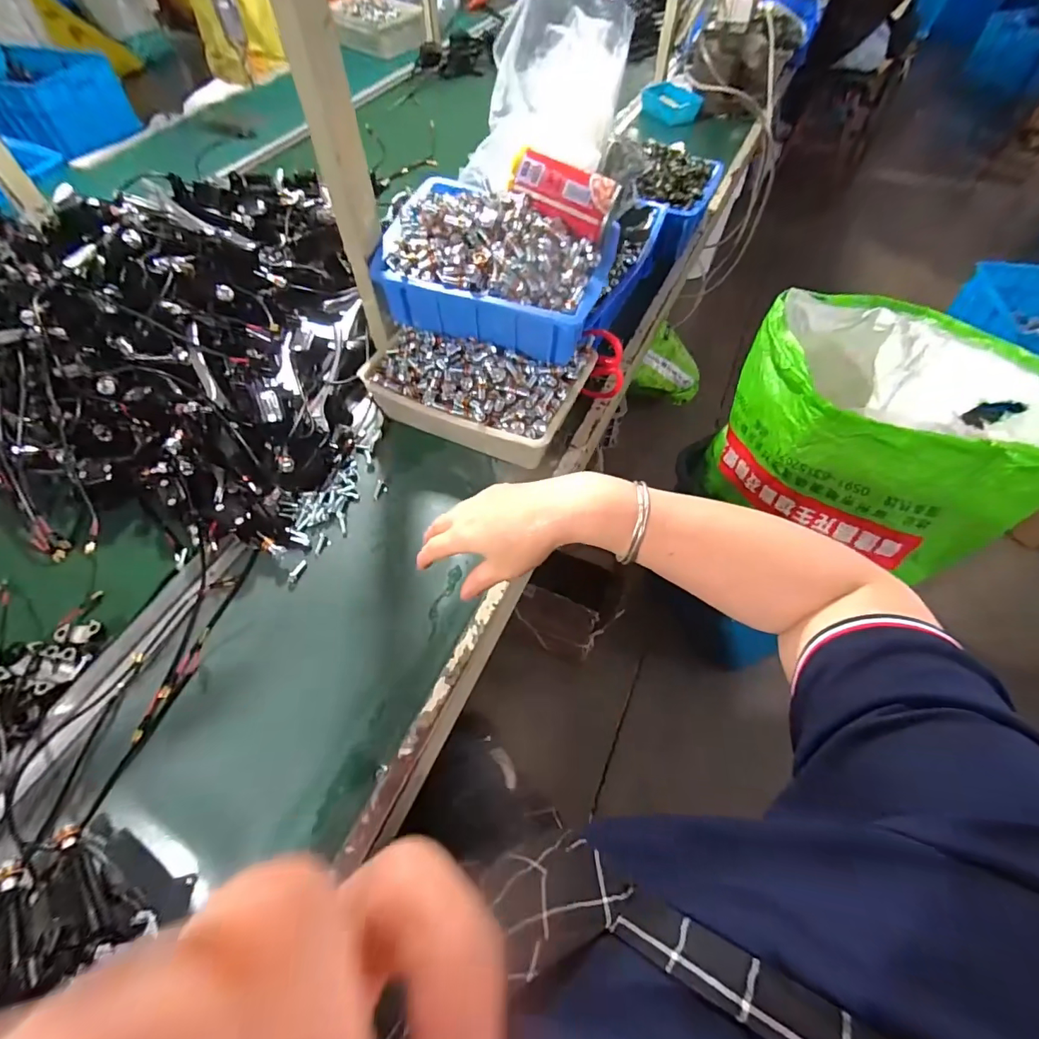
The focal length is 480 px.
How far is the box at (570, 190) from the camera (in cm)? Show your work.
Edge pixels: (511, 169), (611, 210)
Actual size ≈ 11.4 cm
Apparent size = √((611 - 511)² + (210 - 169)²) = 108 px
Distance from the camera = focal length × actual size / apparent size = 480 × 11.4 / 108 = 50.7 cm
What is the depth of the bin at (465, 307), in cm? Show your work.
Edge pixels: (381, 239), (601, 295)
Actual size ≈ 25.7 cm
Apparent size = √((601 - 381)² + (295 - 239)²) = 227 px
Distance from the camera = focal length × actual size / apparent size = 480 × 25.7 / 227 = 54.3 cm
